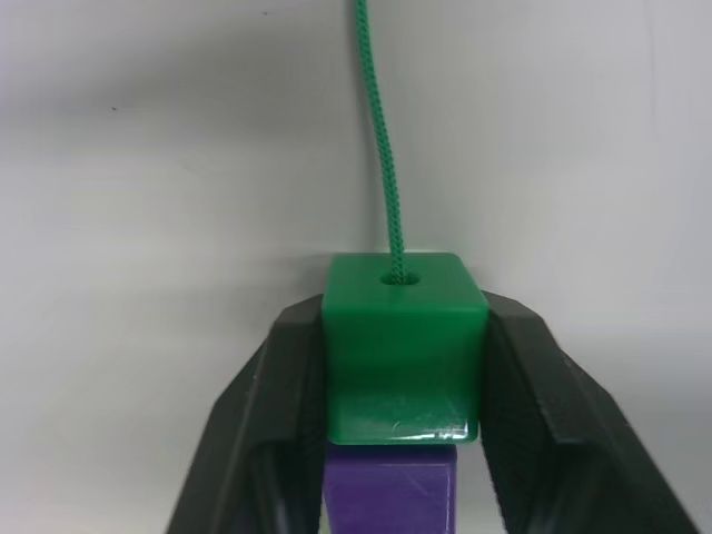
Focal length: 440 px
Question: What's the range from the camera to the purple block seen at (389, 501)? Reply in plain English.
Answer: About 90 millimetres.

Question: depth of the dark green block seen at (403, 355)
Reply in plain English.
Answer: Around 76 millimetres.

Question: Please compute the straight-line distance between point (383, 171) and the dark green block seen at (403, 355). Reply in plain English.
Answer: Approximately 36 millimetres.

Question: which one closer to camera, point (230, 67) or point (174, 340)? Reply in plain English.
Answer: Point (230, 67), it seems.

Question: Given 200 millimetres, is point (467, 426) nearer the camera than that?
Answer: yes

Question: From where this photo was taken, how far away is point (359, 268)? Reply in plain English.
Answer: About 88 millimetres from the camera.

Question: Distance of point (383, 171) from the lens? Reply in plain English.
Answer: Roughly 87 millimetres from the viewpoint.

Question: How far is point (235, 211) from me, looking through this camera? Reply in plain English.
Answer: The camera is 94 millimetres from point (235, 211).

